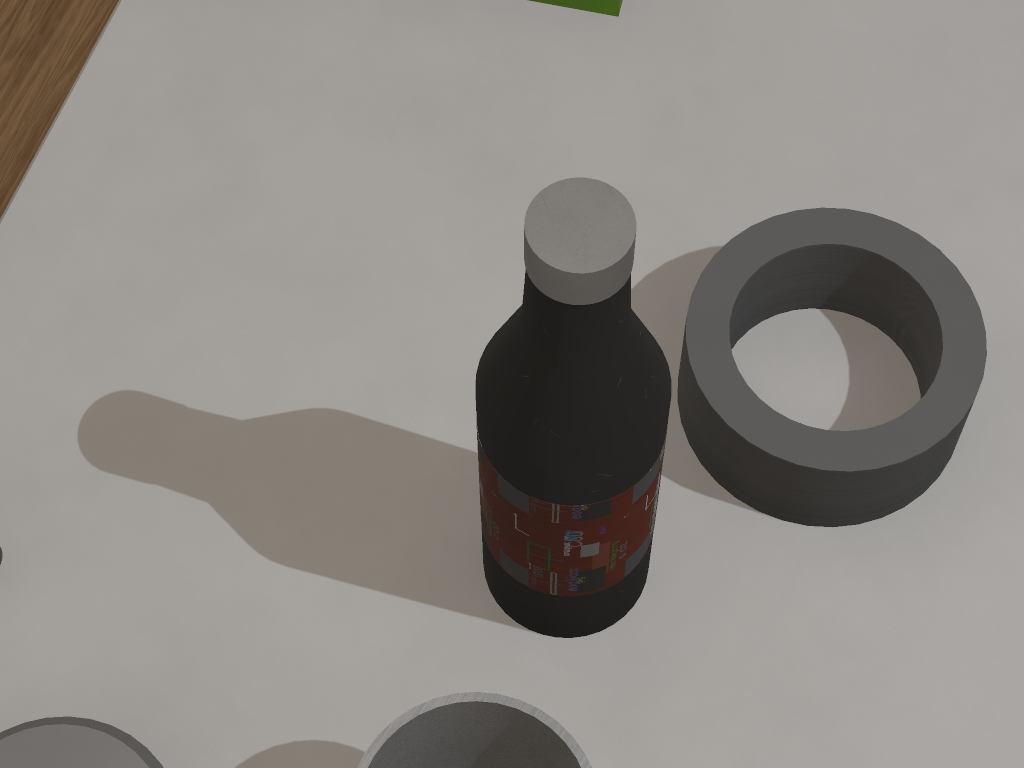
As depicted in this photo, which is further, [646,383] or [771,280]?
[771,280]

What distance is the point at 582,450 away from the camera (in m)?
0.636

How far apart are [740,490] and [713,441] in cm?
2.4

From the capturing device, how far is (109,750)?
711 millimetres

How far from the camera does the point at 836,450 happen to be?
0.746m

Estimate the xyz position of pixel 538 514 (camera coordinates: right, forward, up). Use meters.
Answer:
(0.008, 0.674, -0.041)

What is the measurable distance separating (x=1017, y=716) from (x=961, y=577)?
0.054 m

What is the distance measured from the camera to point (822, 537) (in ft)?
2.568

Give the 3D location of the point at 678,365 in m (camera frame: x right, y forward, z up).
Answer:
(0.063, 0.816, 0.007)

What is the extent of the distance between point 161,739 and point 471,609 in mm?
118

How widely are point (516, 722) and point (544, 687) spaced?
0.088m

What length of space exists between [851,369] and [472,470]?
14.9cm

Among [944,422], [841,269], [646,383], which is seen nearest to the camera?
[646,383]

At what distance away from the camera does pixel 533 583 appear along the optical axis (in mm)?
726

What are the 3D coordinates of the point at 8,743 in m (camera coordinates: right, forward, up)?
(-0.167, 0.712, -0.119)

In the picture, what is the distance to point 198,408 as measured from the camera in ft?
2.652

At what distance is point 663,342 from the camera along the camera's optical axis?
0.820m

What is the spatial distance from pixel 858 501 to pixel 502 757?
0.544 feet

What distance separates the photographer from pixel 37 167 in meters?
0.858

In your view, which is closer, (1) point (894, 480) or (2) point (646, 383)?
(2) point (646, 383)

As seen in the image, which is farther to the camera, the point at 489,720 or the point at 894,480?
the point at 894,480

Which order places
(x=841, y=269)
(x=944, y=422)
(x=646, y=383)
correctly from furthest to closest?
1. (x=841, y=269)
2. (x=944, y=422)
3. (x=646, y=383)

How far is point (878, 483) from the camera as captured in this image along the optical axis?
2.477 ft
